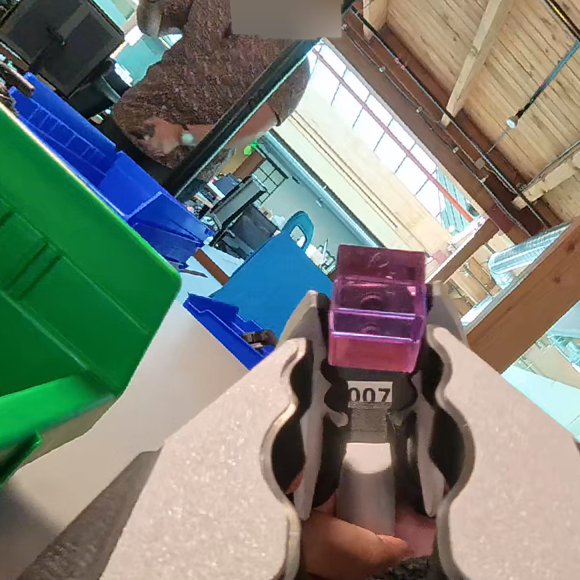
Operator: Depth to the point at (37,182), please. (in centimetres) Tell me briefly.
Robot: Looks like 23.7 centimetres.
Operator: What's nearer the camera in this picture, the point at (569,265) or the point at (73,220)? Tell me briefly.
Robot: Closer: the point at (73,220)
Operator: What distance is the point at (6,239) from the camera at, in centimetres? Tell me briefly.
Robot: Maybe 23.6 centimetres.
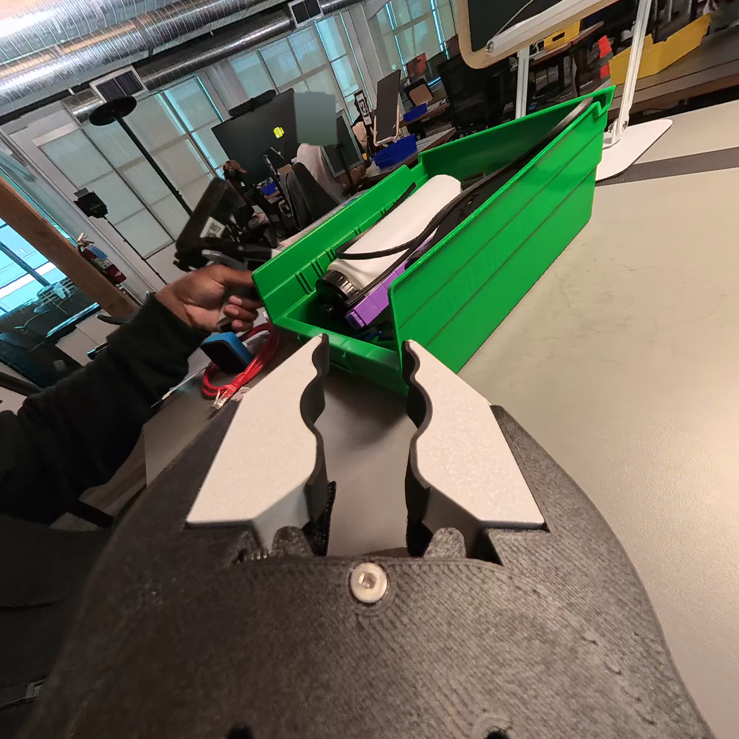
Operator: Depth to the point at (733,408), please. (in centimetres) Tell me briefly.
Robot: Looks like 14.6 centimetres.
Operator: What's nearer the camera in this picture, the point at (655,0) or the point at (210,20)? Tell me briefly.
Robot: Closer: the point at (655,0)
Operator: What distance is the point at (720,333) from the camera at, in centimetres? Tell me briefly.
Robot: Maybe 17.4 centimetres.
